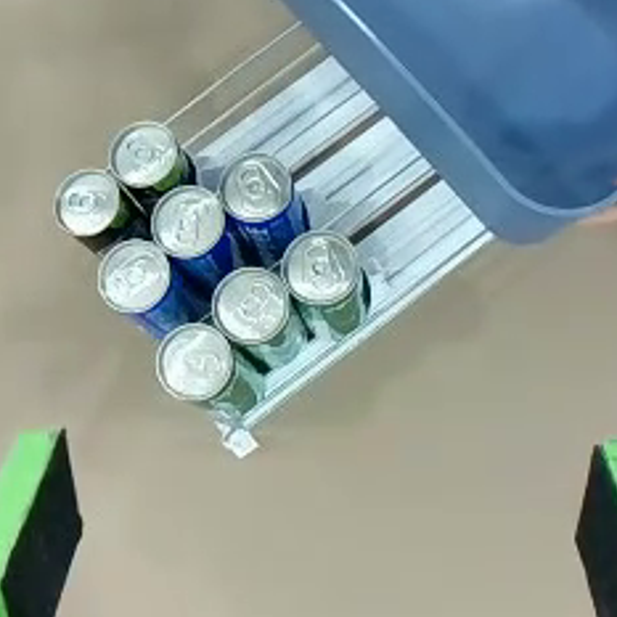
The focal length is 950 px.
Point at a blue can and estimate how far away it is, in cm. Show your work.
Pixel: (258, 194)
Edge pixels: (234, 226), (296, 185)
Apparent size = √((296 - 234)² + (226 - 185)²) = 74 px
Actual size ≈ 5.1 cm
Distance from the camera = focal length · actual size / apparent size = 950 · 5.1 / 74 = 65.5 cm
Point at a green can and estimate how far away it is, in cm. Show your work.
Pixel: (324, 274)
Edge pixels: (294, 299), (362, 268)
Apparent size = √((362 - 294)² + (299 - 268)²) = 75 px
Actual size ≈ 4.9 cm
Distance from the camera = focal length · actual size / apparent size = 950 · 4.9 / 75 = 62.1 cm
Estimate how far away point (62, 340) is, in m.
0.783
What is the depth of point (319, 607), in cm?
68.8
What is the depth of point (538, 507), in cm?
69.3
